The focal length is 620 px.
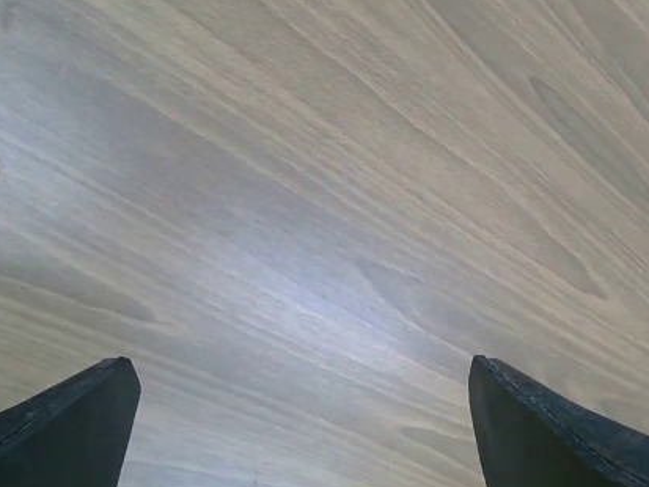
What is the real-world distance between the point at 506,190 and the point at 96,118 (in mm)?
224

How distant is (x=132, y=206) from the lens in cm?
26.1

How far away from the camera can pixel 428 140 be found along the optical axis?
0.331 meters

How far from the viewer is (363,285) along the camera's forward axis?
31.4 centimetres

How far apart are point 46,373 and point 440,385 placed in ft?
0.665

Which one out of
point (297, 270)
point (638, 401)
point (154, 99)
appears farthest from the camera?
point (638, 401)

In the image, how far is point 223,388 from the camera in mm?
279

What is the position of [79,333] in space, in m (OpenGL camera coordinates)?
(-0.101, -0.037, -0.250)

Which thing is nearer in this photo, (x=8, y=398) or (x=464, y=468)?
(x=8, y=398)

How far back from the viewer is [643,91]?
41.3cm

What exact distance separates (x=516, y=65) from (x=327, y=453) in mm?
240

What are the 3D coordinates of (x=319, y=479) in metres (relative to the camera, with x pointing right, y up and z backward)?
(-0.002, -0.120, -0.303)

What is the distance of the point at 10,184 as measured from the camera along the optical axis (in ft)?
0.785

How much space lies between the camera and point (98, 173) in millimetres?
254

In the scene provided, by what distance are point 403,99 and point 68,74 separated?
6.30 inches

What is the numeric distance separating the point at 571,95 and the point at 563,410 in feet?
1.053

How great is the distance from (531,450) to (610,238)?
13.16 inches

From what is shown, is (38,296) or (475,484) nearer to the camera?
(38,296)

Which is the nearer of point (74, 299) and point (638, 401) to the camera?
point (74, 299)

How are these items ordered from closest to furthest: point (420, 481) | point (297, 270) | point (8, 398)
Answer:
point (8, 398), point (297, 270), point (420, 481)

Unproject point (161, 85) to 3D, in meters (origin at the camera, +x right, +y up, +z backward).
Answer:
(-0.069, 0.066, -0.266)

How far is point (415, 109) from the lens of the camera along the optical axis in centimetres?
32.7

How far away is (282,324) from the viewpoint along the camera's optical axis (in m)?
0.293
